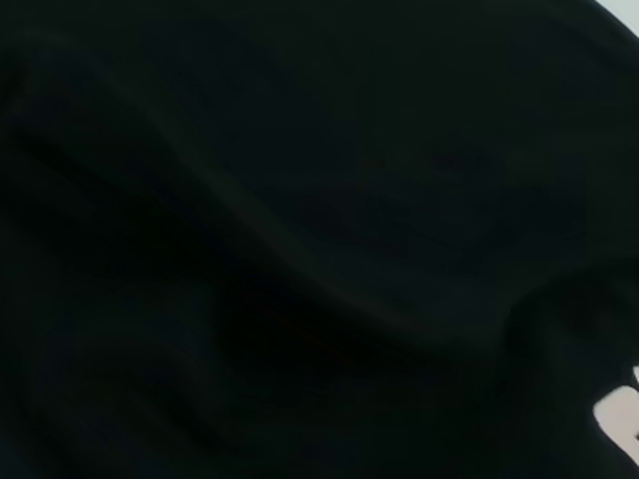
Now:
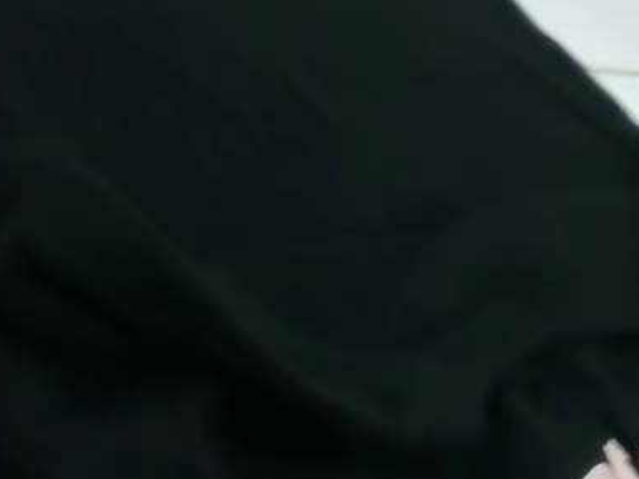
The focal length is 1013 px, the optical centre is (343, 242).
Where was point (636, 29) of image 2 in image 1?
out of view
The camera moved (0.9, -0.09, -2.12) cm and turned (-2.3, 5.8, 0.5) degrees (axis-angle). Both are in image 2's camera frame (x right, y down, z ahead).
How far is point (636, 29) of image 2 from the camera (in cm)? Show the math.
Same point in image 1: out of view, so can't triangulate
Depth ≈ 74.7 cm
